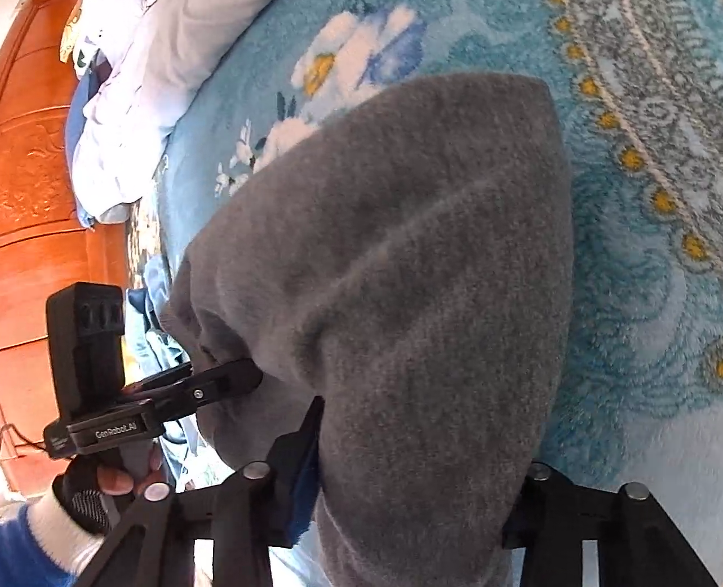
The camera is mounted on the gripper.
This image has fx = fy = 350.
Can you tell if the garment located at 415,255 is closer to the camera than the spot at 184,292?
yes
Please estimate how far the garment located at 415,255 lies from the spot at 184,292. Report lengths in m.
0.147 m
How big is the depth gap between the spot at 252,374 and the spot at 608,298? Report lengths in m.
0.072 m
